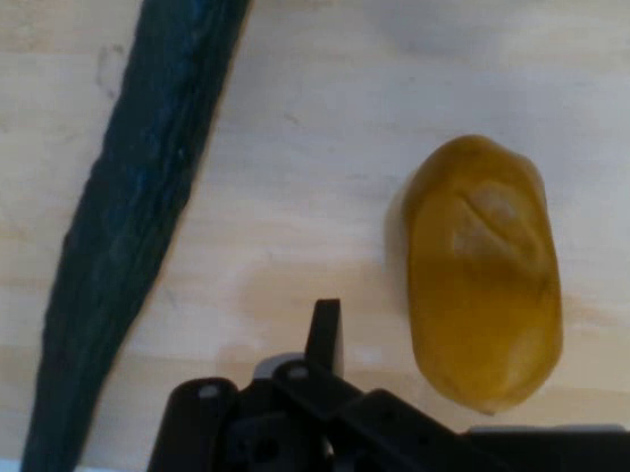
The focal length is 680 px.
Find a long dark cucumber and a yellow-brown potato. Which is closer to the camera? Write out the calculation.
Long dark cucumber: at (142, 200), depth ~ 24.8 cm
Yellow-brown potato: at (486, 268), depth ~ 22.0 cm
Compare the depths: 22.0 < 24.8
Answer: yellow-brown potato
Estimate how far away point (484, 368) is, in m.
0.217
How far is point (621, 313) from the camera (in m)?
0.267
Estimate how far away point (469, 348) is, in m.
0.220
